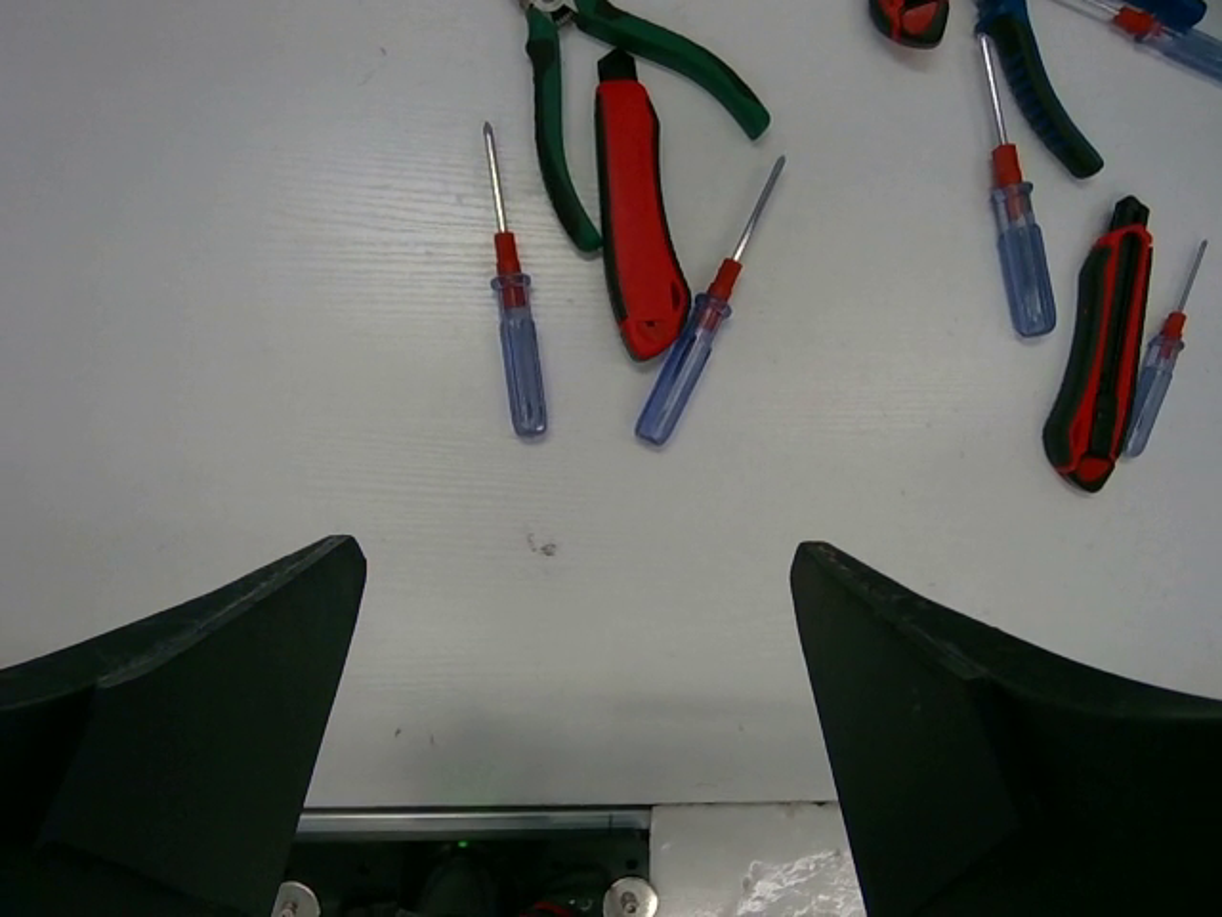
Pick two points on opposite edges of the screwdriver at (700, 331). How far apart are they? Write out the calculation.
Actual size ≈ 16.5 cm
Opposite edges: (648, 440), (784, 158)
Size in the image = sqrt((784 - 648)^2 + (440 - 158)^2) = 313 px
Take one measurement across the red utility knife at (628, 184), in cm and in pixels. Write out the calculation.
Actual size ≈ 15.3 cm
Opposite edges: (605, 56), (660, 351)
Size in the image = sqrt((660 - 605)^2 + (351 - 56)^2) = 300 px
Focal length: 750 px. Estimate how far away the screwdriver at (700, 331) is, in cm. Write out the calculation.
Distance from the camera = focal length * actual size / size in the image = 750 * 16.5 / 313 = 39.5 cm
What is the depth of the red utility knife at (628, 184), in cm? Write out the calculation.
Distance from the camera = focal length * actual size / size in the image = 750 * 15.3 / 300 = 38.2 cm
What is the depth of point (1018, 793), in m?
0.069
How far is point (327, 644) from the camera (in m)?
0.133
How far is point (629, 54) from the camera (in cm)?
37.9
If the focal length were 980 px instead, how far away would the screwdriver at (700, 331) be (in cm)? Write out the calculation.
Distance from the camera = focal length * actual size / size in the image = 980 * 16.5 / 313 = 51.7 cm
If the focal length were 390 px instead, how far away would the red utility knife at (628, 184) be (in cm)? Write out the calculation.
Distance from the camera = focal length * actual size / size in the image = 390 * 15.3 / 300 = 19.9 cm
